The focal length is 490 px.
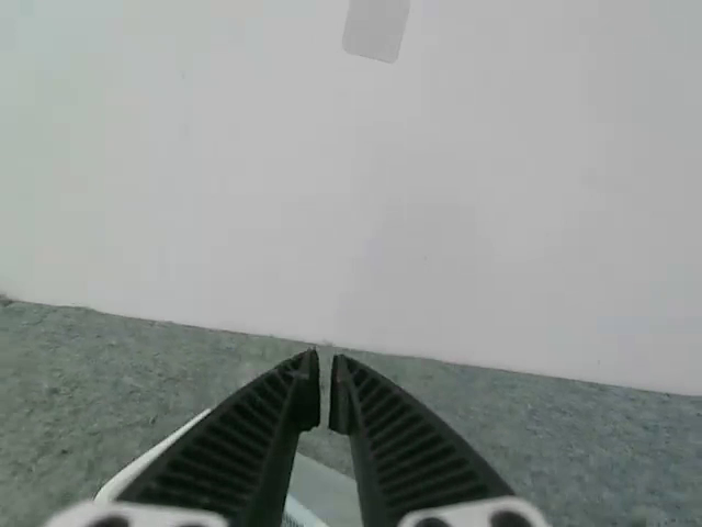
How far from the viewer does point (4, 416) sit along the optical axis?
41.3cm

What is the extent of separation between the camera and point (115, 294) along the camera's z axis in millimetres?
620

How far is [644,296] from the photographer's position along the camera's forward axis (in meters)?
0.57

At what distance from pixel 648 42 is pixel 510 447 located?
42.0 centimetres

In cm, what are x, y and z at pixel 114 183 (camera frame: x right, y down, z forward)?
(-28.7, -9.3, 57.8)

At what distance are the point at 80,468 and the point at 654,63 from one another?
0.63 m

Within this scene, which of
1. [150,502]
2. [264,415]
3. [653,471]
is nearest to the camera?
[150,502]

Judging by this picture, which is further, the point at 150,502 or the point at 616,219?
the point at 616,219

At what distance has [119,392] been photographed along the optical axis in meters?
0.46

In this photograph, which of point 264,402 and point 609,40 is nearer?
point 264,402

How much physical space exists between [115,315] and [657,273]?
0.63 meters

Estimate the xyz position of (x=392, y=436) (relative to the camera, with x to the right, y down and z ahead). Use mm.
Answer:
(6, 33, 96)

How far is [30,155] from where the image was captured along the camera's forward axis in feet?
1.89

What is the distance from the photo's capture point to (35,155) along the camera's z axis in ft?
1.88

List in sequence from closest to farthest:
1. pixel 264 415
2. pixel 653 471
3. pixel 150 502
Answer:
pixel 150 502 → pixel 264 415 → pixel 653 471

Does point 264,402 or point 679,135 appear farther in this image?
point 679,135

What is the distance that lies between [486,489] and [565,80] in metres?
0.51

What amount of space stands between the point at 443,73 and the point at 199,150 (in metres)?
0.28

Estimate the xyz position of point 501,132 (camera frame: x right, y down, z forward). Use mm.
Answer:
(148, -138, 521)

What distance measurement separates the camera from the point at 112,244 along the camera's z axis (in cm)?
60.1

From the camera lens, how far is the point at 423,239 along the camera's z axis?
0.56 m

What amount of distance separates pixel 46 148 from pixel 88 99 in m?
0.08

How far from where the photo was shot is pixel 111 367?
0.49 metres
